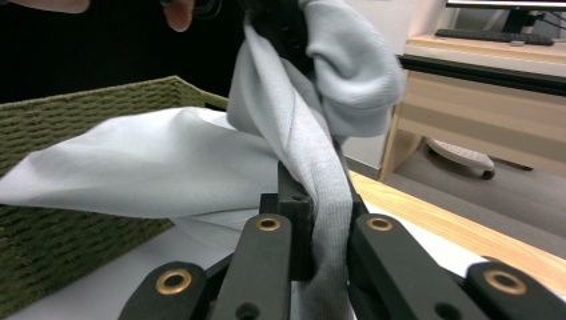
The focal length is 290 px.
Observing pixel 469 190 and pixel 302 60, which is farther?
pixel 469 190

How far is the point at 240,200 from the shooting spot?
5.62 inches

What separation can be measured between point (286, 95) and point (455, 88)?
4.485 feet

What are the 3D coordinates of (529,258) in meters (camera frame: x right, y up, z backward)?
(0.322, -0.129, -0.376)

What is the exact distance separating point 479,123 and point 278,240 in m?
1.421

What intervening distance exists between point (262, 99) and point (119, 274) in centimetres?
30.5

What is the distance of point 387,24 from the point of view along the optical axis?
1261mm

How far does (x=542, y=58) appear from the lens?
3.298ft

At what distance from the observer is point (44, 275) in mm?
277

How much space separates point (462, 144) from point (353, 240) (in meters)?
1.445

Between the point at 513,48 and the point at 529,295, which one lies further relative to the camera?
the point at 513,48

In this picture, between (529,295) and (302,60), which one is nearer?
(529,295)

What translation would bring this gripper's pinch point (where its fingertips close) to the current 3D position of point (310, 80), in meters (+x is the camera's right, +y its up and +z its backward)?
(0.003, 0.039, -0.007)

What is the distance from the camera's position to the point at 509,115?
1.127 m

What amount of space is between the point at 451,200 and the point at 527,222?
0.318m

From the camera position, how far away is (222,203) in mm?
146

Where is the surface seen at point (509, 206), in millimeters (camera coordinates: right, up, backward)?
(1133, -232, -1437)

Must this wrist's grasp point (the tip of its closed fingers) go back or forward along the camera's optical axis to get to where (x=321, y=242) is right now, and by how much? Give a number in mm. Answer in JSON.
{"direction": "back", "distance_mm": 30}

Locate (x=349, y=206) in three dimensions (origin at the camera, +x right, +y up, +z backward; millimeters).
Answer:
(19, -13, -81)

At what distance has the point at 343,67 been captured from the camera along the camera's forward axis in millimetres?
96

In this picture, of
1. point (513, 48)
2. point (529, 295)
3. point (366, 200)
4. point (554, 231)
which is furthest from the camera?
point (554, 231)

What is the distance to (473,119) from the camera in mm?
1217

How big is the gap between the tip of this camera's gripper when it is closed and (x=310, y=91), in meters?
0.033

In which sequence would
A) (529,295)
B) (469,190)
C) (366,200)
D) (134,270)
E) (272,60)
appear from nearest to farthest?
(529,295), (272,60), (134,270), (366,200), (469,190)

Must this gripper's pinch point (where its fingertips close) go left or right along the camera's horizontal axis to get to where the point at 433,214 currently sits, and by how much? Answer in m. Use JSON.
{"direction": "right", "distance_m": 0.225}

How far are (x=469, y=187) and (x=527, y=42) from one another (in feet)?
2.448

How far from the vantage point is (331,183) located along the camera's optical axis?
0.083 meters
